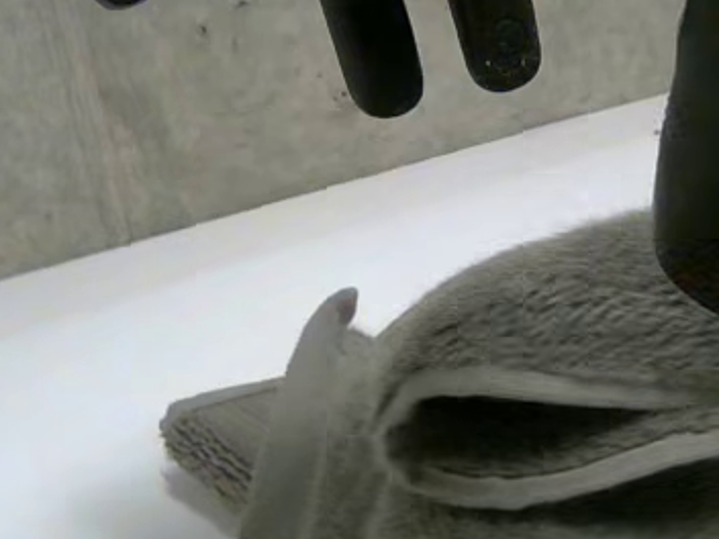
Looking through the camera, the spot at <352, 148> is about 73.5 centimetres away.
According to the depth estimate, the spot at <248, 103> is 68.5 centimetres from the camera.
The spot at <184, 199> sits 67.9 centimetres from the camera.
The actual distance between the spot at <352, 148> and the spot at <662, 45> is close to 41.1 centimetres.
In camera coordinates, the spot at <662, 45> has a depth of 87.9 centimetres.
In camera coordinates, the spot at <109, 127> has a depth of 64.3 centimetres.
